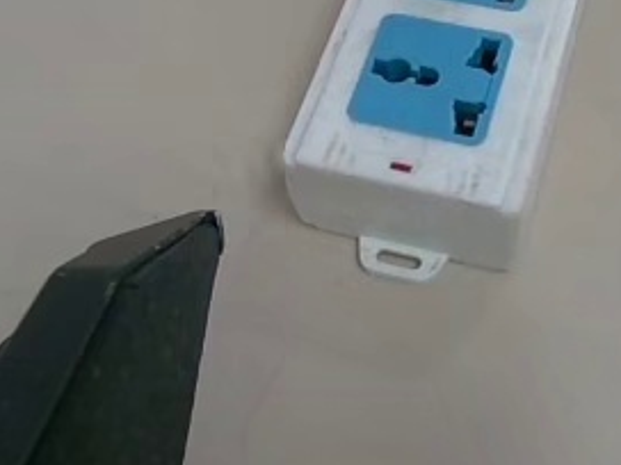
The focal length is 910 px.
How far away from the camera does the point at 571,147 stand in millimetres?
243

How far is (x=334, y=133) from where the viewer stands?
0.219 metres

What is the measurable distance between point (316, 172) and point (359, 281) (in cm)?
3.4

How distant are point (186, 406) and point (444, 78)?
142 millimetres

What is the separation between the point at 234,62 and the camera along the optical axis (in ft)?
0.894

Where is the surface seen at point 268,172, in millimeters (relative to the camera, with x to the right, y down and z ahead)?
(-11, -17, 254)

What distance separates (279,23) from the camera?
276 millimetres

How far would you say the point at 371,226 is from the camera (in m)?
0.233

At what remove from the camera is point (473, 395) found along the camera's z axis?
21.7cm

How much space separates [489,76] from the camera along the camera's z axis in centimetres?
21.6

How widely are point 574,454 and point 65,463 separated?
6.41 inches

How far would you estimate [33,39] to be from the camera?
287 millimetres

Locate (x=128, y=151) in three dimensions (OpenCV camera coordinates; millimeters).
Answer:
(-51, -23, 264)

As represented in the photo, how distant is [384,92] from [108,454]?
15.8 cm

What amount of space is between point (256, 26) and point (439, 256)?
9.7 cm

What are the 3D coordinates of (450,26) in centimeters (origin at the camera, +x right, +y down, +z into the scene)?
(3.6, -5.3, 22.4)

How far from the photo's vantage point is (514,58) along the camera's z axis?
8.58 inches
